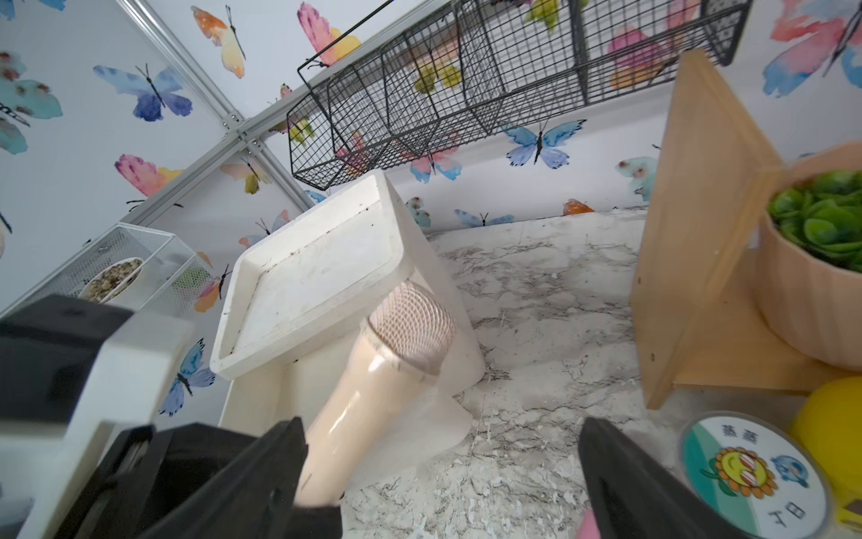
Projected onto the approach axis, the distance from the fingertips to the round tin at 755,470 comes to 7.8 centimeters.
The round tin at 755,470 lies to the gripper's right.
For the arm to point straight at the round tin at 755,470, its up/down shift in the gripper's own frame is 14.0 centimeters down.
